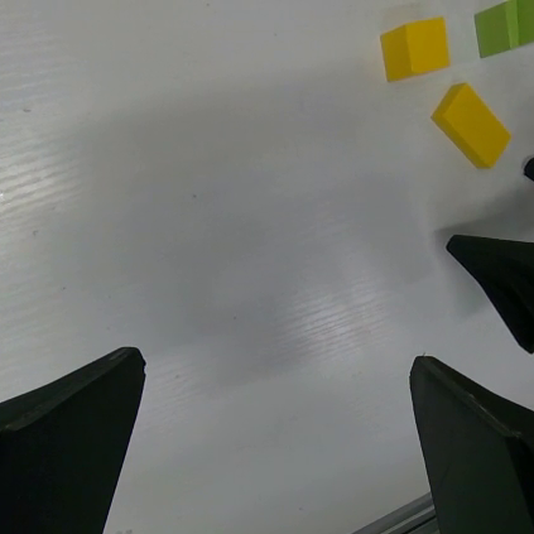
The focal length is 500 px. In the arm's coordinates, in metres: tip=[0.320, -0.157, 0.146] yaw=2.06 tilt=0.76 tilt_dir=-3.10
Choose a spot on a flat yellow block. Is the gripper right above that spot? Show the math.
Flat yellow block: at (471, 125)
Spot straight below the gripper: (190, 290)
Gap right in the image: about 0.171 m
Gap up in the image: about 0.094 m
Image right, in the arm's axes = (cos(yaw), sin(yaw)) = (cos(2.06), sin(2.06)) = (-0.470, 0.883)
Image up, in the arm's axes = (-sin(yaw), cos(yaw)) = (-0.883, -0.470)
Move = gap right * image right + gap up * image up = 0.171 * (-0.470, 0.883) + 0.094 * (-0.883, -0.470) = (-0.163, 0.107) m
Goal = tip + move = (0.320, -0.157) + (-0.163, 0.107) = (0.157, -0.050) m
Distance to move = sqrt((-0.163)^2 + 0.107^2) = 0.195 m
Lined up (within 0.02 m)? 0.195 >= 0.02, so no
